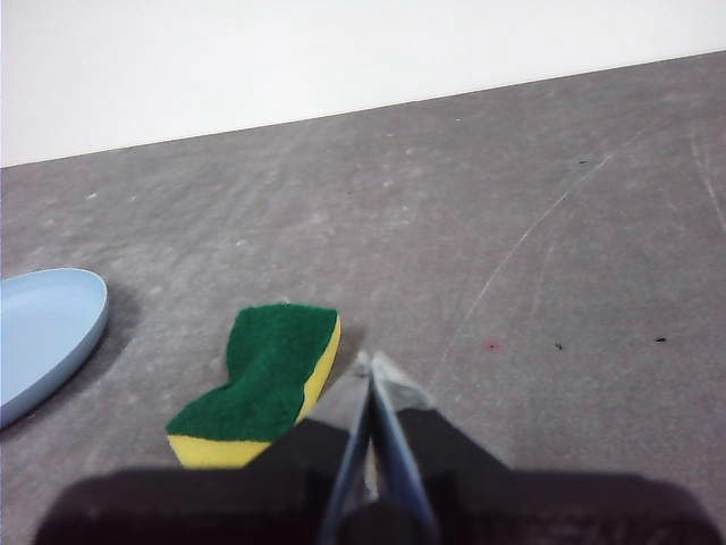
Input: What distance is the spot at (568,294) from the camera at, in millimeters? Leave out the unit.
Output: 329
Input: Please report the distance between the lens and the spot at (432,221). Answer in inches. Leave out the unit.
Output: 17.4
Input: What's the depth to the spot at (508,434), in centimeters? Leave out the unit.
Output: 25.2
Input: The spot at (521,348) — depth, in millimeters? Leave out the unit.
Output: 298
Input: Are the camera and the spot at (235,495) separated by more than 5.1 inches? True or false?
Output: false
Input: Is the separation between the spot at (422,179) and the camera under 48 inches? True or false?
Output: true
